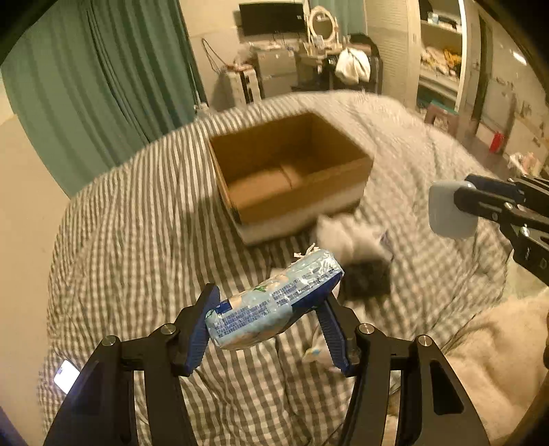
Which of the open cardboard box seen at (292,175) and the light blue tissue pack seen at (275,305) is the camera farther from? the open cardboard box
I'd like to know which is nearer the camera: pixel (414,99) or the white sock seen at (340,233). the white sock seen at (340,233)
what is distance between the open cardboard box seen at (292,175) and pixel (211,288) roughly 34.1 cm
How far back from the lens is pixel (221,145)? roughly 35.0 cm
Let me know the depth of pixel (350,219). roughly 29.6 cm
